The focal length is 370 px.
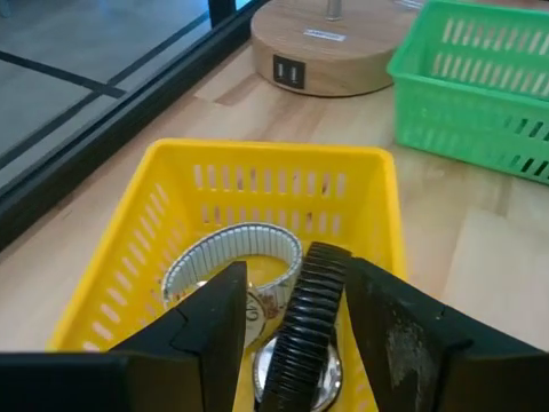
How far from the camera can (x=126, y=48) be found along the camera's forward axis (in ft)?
7.146

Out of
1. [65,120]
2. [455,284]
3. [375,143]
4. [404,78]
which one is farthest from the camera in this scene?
[65,120]

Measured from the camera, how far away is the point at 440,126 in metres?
0.224

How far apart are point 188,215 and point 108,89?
6.491ft

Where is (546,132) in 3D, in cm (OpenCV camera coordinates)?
(14.3, -3.9, 19.7)

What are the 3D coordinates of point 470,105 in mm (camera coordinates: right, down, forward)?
(107, -55, 204)

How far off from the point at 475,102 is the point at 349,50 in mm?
110

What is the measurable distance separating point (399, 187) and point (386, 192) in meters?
0.084

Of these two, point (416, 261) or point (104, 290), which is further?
point (416, 261)

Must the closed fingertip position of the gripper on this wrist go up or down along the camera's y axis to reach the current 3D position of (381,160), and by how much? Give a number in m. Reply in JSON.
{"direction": "up", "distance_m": 0.040}

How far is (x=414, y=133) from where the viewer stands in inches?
9.32

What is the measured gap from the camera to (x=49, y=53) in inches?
86.08

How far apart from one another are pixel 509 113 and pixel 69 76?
2.299 meters

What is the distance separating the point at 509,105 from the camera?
0.636ft

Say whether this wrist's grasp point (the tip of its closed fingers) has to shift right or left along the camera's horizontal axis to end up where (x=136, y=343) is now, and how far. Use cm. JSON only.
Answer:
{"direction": "left", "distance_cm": 3.0}

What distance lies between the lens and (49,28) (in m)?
2.412

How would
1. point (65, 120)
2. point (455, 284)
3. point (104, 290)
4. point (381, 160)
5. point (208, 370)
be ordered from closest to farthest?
point (208, 370) → point (104, 290) → point (381, 160) → point (455, 284) → point (65, 120)

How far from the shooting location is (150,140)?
0.887ft

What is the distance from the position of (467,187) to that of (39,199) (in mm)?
262

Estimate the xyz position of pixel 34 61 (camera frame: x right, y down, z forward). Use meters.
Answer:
(-1.407, -0.850, 2.132)

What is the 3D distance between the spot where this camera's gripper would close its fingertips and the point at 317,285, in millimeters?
35

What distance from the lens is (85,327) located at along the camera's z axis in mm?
126

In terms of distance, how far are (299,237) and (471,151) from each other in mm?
122

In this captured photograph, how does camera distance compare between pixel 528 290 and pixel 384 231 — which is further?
pixel 528 290

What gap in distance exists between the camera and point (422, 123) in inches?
8.97

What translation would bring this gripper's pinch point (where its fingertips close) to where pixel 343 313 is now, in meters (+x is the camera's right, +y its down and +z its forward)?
(0.024, 0.028, 0.058)

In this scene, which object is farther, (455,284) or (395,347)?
(455,284)
